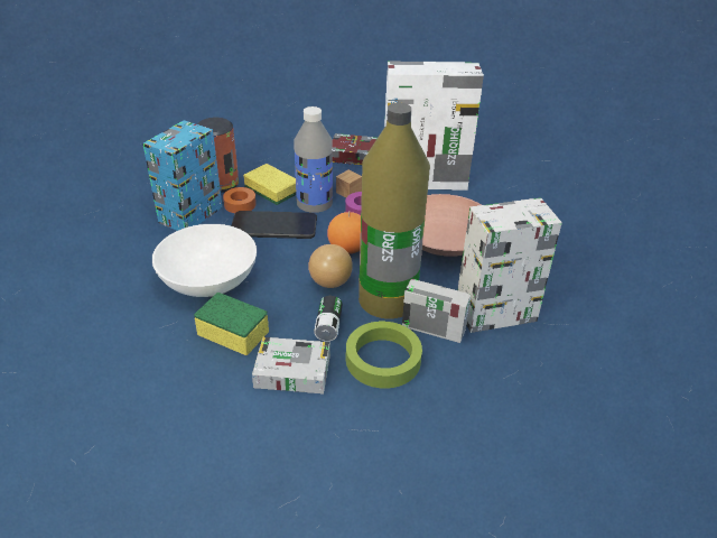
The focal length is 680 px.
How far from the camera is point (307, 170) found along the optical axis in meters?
1.151

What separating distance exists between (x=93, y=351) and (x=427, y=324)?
0.462 meters

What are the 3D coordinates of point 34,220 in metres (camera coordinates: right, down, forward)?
(-0.558, -0.084, 1.168)

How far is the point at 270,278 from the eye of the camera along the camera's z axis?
1.058 m

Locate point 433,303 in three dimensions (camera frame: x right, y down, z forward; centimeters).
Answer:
(10.2, 4.7, 93.0)

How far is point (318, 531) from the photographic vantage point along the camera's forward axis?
2.391 ft

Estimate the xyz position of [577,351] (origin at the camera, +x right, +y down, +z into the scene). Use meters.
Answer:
(0.306, 0.115, 0.948)

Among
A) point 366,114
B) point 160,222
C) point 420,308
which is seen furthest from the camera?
point 366,114

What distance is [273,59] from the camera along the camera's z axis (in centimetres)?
174.1

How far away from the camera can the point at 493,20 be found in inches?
79.03

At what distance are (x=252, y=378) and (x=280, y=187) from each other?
0.445 metres

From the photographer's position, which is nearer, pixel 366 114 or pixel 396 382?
pixel 396 382

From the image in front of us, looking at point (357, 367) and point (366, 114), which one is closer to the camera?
point (357, 367)

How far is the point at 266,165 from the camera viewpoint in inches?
50.12

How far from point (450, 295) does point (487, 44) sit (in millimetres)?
1155

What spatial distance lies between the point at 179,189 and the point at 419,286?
42.8 centimetres

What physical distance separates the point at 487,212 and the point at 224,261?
43.0 centimetres

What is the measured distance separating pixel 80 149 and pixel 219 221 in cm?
39.9

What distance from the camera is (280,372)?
870 millimetres

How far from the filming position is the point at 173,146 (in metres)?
1.066

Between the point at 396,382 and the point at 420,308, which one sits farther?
the point at 420,308

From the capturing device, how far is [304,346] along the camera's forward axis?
90.6 cm

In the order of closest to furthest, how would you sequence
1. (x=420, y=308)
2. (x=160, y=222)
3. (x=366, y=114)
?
(x=420, y=308) → (x=160, y=222) → (x=366, y=114)
